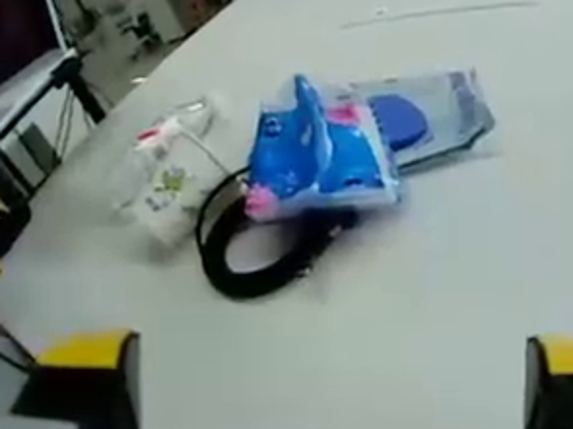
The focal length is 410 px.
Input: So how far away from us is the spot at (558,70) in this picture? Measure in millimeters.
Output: About 303 mm from the camera.
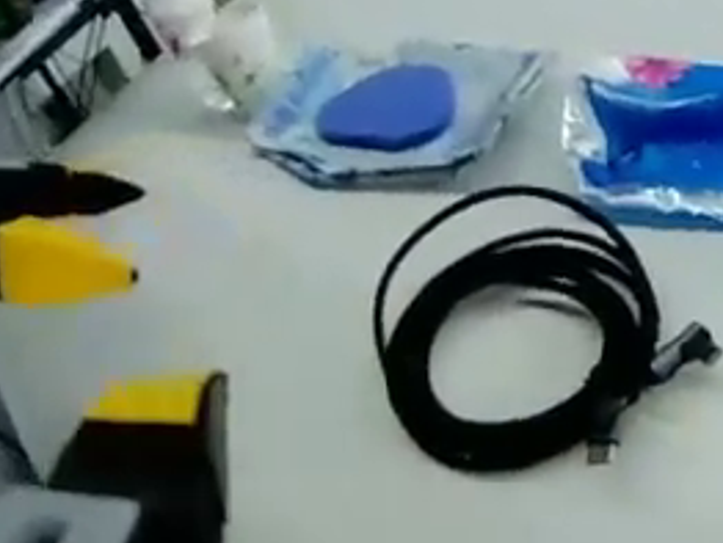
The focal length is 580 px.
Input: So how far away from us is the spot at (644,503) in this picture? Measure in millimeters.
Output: About 158 mm from the camera.
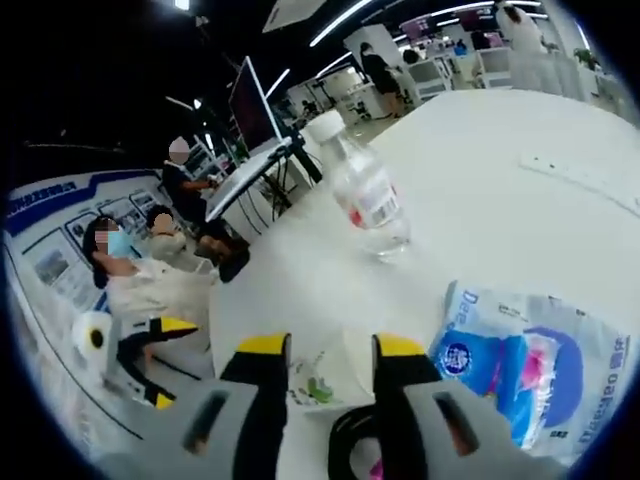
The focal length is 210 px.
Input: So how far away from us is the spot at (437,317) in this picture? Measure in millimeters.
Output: About 168 mm from the camera.
